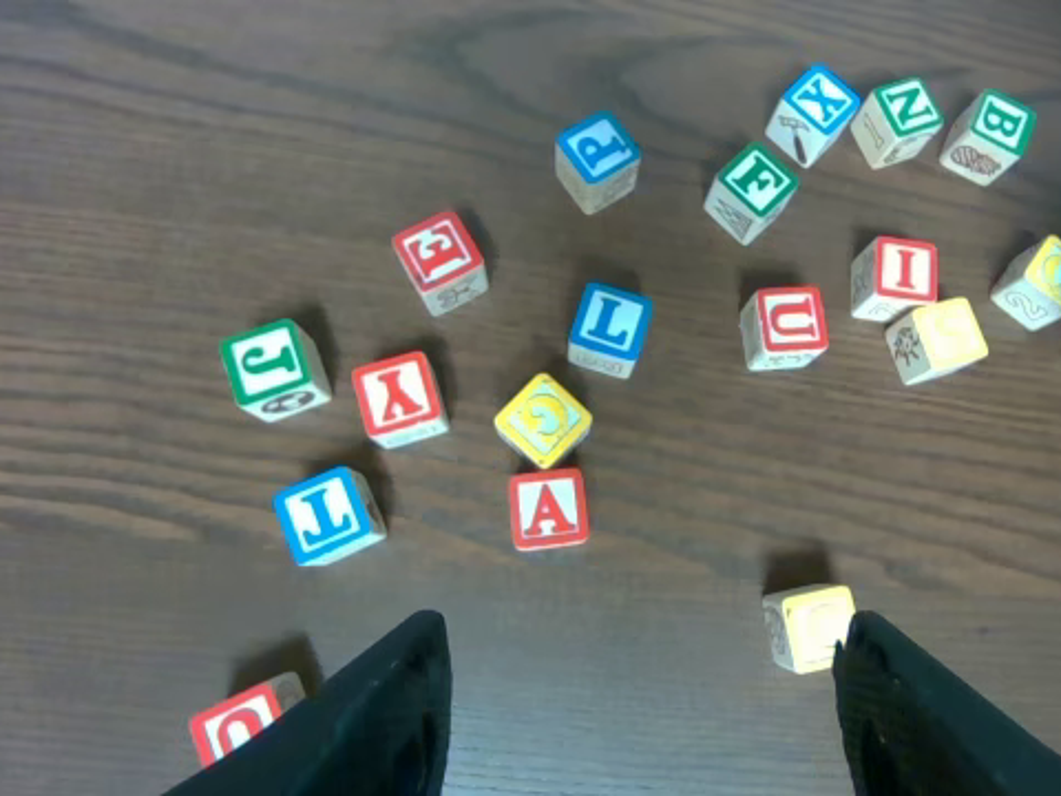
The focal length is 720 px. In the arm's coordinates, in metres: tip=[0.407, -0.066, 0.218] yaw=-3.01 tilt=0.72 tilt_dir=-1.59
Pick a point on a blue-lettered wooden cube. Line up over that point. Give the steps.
Blue-lettered wooden cube: pixel (597, 151)
Spot straight below the gripper: (562, 607)
Gap right in the image ~ 0.007 m
Gap up in the image ~ 0.202 m
Image right, in the arm's axes = (cos(yaw), sin(yaw)) = (cos(-3.01), sin(-3.01)) = (-0.991, -0.131)
Image up, in the arm's axes = (-sin(yaw), cos(yaw)) = (0.131, -0.991)
Move = gap right * image right + gap up * image up = 0.007 * (-0.991, -0.131) + 0.202 * (0.131, -0.991) = (0.020, -0.201) m
Target = tip + move = (0.407, -0.066) + (0.020, -0.201) = (0.427, -0.267) m
Distance to move = sqrt(0.020**2 + (-0.201)**2) = 0.202 m
Lined up before moving (within 0.02 m)? 0.202 >= 0.02, so no
